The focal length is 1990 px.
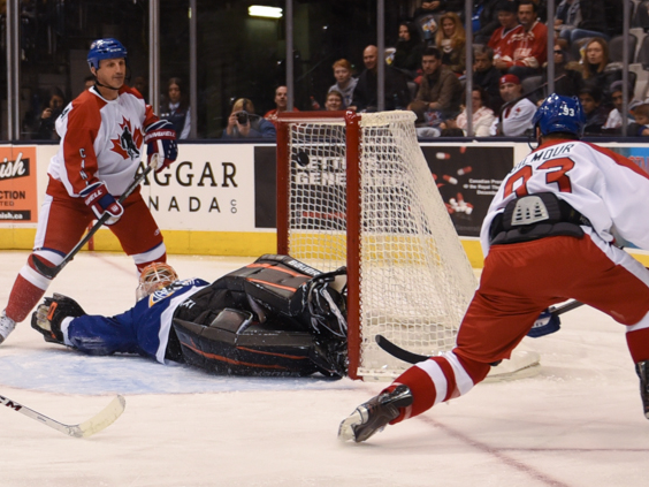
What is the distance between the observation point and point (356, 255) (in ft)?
21.9

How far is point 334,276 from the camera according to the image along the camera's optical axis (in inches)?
273

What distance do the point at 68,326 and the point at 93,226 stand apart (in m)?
1.02

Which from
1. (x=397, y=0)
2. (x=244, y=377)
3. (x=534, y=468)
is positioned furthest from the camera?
(x=397, y=0)

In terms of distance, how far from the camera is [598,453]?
5.16 metres

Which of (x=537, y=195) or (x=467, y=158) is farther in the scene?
(x=467, y=158)

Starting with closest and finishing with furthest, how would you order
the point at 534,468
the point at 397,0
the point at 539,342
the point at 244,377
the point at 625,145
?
the point at 534,468 → the point at 244,377 → the point at 539,342 → the point at 625,145 → the point at 397,0

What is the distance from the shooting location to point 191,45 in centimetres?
1541

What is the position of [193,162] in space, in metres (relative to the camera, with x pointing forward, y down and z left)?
(14.60, -0.59, 0.96)

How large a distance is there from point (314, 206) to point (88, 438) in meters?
3.30

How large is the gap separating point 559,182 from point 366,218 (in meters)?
1.89

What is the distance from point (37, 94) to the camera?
52.4 feet

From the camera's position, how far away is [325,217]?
862cm

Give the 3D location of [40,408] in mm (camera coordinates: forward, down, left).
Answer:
(6127, 506, 873)

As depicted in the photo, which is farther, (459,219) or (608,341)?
(459,219)

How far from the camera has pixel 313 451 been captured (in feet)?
16.9

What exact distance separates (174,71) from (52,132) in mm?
1086

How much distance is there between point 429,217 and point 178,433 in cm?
178

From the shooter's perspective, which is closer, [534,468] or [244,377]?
[534,468]

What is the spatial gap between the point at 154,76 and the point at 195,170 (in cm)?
127

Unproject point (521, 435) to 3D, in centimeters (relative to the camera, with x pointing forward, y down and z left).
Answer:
(551, 53, -55)

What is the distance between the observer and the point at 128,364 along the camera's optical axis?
24.1 ft

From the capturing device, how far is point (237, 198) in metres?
14.4
